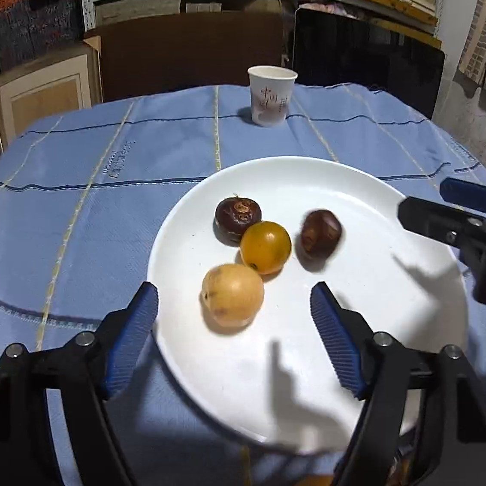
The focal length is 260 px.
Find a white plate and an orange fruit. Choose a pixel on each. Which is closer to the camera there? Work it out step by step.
White plate: at (267, 381), depth ≈ 14.3 cm
Orange fruit: at (267, 244), depth ≈ 17.9 cm
Compare the depths: 14.3 < 17.9
Closer: white plate
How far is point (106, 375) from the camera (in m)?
0.060
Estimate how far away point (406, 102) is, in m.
1.171
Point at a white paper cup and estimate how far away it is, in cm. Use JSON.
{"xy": [271, 83], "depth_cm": 32.6}
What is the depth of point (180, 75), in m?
1.033
